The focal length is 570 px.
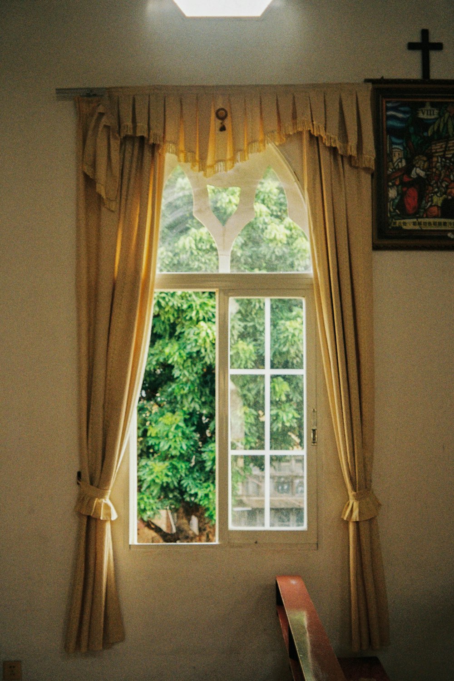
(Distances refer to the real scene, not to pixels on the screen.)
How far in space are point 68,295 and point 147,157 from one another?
0.84 m

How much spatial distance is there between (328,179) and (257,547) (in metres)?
1.99

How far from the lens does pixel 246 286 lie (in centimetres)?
310

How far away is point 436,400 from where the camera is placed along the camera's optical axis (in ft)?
10.2

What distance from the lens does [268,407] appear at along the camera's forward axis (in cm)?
311

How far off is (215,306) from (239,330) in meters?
0.21

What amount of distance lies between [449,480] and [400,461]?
0.94 ft

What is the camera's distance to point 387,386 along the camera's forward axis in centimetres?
308

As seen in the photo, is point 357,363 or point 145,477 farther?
point 145,477

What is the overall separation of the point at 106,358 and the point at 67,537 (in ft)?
3.19

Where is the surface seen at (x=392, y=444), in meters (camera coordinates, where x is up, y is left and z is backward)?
(-0.56, -0.89, -3.07)

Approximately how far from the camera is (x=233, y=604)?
300 centimetres

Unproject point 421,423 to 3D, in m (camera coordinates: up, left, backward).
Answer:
(-0.45, -1.05, -3.09)

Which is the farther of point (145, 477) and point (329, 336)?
point (145, 477)

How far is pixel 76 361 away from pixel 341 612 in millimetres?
1932

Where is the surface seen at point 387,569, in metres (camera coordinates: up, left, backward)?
(-1.22, -0.85, -3.04)

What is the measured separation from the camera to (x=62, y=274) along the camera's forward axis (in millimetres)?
3072

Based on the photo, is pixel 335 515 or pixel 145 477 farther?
pixel 145 477

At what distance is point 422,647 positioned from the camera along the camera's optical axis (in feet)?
9.86

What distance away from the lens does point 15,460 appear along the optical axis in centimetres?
304

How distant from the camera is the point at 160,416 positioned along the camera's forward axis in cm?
383
